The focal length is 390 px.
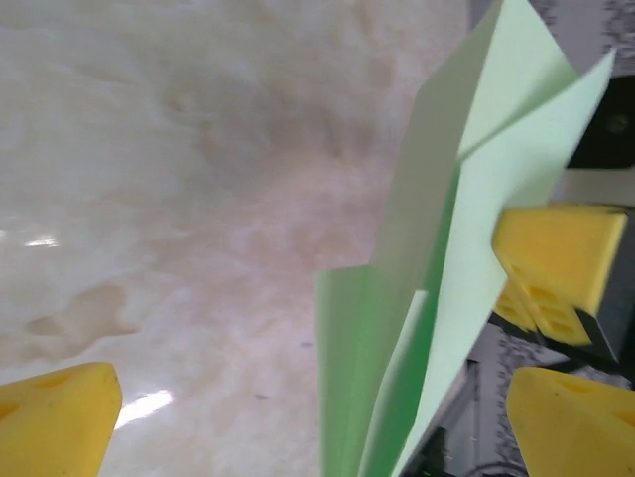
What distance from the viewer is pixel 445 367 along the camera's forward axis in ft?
0.375

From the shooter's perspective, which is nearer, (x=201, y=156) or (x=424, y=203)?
(x=424, y=203)

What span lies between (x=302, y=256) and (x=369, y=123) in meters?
0.151

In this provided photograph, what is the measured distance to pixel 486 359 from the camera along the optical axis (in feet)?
2.328

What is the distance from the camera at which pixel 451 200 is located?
10.8 centimetres

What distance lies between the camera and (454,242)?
11.0 centimetres

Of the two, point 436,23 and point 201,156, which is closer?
point 201,156

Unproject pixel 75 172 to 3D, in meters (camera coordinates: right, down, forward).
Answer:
(-0.096, -0.028, 0.159)

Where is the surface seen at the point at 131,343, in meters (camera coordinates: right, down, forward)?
(-0.084, 0.047, 0.181)

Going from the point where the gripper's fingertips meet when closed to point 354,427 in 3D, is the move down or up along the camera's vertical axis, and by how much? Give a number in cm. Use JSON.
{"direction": "down", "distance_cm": 2.1}

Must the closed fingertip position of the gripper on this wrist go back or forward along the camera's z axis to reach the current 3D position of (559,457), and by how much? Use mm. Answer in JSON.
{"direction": "back", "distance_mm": 17}

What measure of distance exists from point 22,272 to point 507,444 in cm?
81.3

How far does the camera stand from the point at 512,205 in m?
0.120

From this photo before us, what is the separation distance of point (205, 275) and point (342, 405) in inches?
4.77

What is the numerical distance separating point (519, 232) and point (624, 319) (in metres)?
0.053

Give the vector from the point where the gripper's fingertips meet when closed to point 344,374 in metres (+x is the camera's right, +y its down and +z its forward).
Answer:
(0.010, 0.007, 0.028)

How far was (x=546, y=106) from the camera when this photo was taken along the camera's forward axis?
0.121 m

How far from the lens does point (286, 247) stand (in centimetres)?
26.7

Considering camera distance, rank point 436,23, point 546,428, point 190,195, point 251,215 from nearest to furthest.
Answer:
point 546,428 < point 190,195 < point 251,215 < point 436,23

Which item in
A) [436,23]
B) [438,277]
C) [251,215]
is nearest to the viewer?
[438,277]

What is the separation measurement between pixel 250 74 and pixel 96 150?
107mm

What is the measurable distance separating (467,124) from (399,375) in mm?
73

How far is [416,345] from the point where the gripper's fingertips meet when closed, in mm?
33

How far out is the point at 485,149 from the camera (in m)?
0.110

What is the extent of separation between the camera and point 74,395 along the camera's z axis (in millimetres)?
78

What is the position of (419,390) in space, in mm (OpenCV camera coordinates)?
(31, 42, 111)

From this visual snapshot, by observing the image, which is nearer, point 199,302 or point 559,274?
point 559,274
